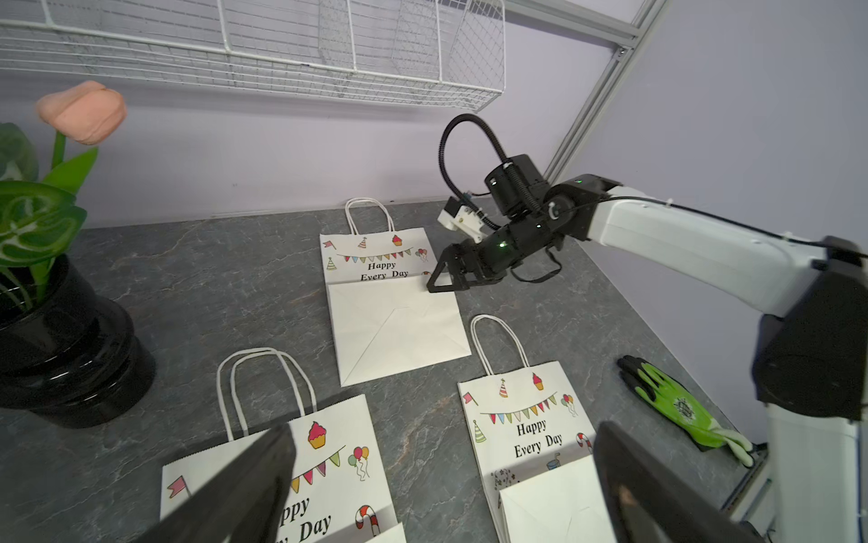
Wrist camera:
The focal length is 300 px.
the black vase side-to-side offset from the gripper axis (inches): 12.9 to the left
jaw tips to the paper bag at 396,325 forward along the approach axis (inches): 13.1
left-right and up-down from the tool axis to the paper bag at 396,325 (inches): 2.6 to the left and 8.2 down
